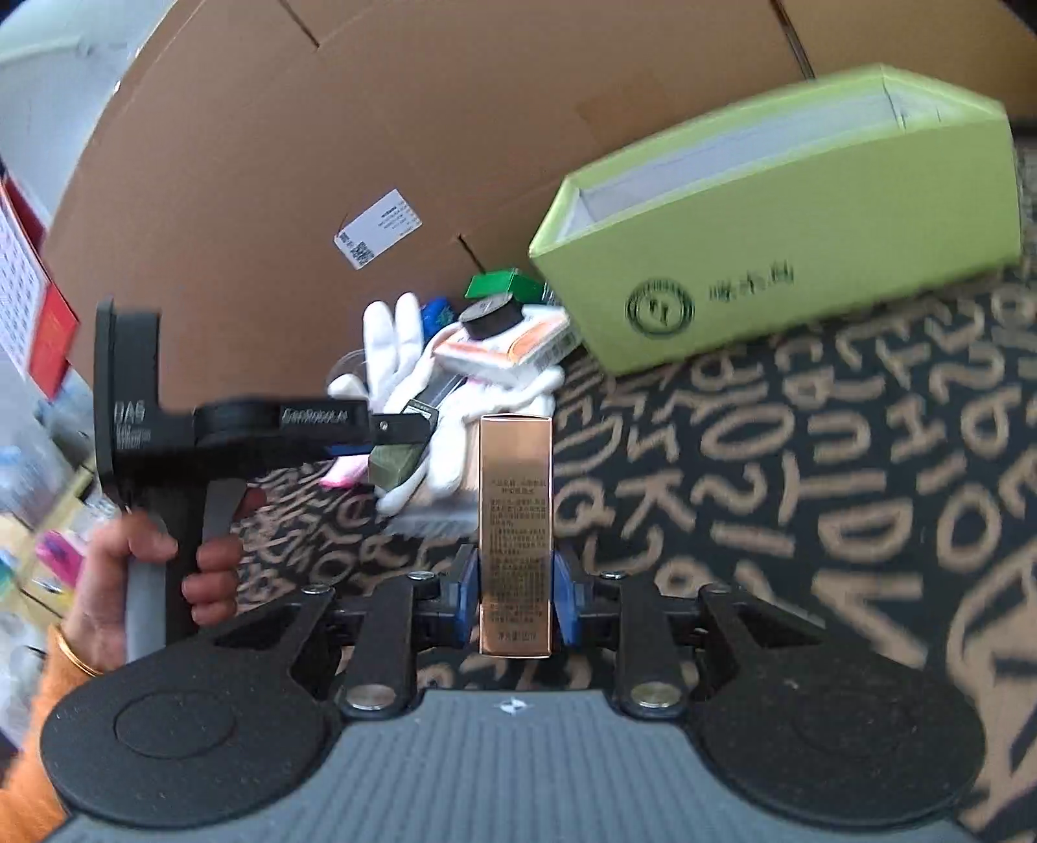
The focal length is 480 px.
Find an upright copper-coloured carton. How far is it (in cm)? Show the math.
Location: (516, 493)
Edges: (513, 415), (516, 657)
Size in the image = sqrt((516 - 513)**2 + (657 - 415)**2) = 242 px
True size ~ 6.9 cm
Distance = focal length * true size / size in the image = 480 * 6.9 / 242 = 13.7 cm
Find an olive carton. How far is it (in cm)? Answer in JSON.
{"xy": [394, 458], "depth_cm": 26.0}
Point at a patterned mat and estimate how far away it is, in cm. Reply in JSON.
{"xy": [811, 519], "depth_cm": 14.4}
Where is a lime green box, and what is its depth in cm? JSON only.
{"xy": [811, 247], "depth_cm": 18.3}
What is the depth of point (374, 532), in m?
0.287
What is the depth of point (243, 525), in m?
0.421
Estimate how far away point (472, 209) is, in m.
0.366
